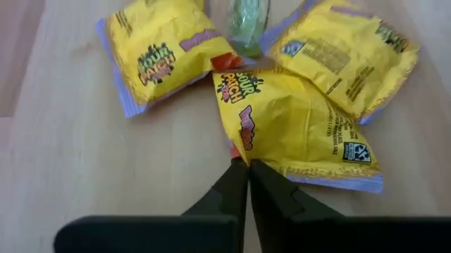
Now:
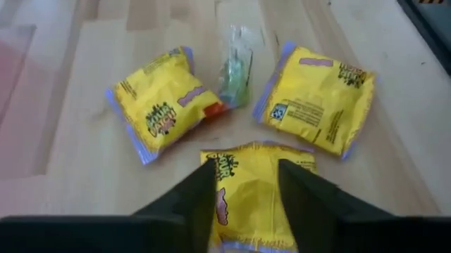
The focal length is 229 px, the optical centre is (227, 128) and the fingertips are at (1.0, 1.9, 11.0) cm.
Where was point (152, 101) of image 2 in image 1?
[149, 40]
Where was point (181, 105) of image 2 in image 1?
[183, 49]
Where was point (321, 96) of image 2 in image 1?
[350, 45]
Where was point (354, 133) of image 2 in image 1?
[380, 100]
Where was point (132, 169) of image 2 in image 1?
[117, 123]
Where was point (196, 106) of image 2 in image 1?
[203, 53]
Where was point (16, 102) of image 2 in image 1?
out of view
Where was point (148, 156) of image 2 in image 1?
[133, 109]
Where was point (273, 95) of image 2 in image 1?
[290, 31]
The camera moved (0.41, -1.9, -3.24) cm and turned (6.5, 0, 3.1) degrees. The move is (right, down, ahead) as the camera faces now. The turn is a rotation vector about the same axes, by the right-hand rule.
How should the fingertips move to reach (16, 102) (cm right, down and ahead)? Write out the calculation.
In image 1: out of view, so can't triangulate
Depth ≈ 18.2 cm
Right of the camera ≈ -17.0 cm
Down from the camera ≈ -2.1 cm
Offset = (right, down, depth) − fingertips = (-17.0, -2.1, 18.2) − (1.0, 1.9, 11.0) = (-18.0, -4.0, 7.2) cm
Between the fingers? no
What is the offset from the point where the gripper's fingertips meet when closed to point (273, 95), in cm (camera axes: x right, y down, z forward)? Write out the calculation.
In image 1: (290, 31)
Lens distortion: small
With the camera's turn undone = (290, 31) rotated by (-6.5, 0, -3.1) degrees = (283, 57)
Shift in y = 57 − 95 = -38 px
Pixels from centre = 57 − 128 = -71 px
Depth = (focal length × move down − pixels from centre × move ahead) / shift = (229 × (-1.9) − (-71) × (-3.24)) / (-38) = (-435.1 − 230.04) / (-38) = -665.14 / (-38) = 17.5 cm
Right of the camera = (x − centre x) × depth / focal length = (273 − 227) × 17.5 / 229 = 3.5 cm
Down from the camera = (y − centre y) × depth / focal length = (95 − 128) × 17.5 / 229 = -2.5 cm
Offset = (right, down, depth) − fingertips = (3.5, -2.5, 17.5) − (1.0, 1.9, 11.0) = (2.5, -4.4, 6.5) cm
Between the fingers? no
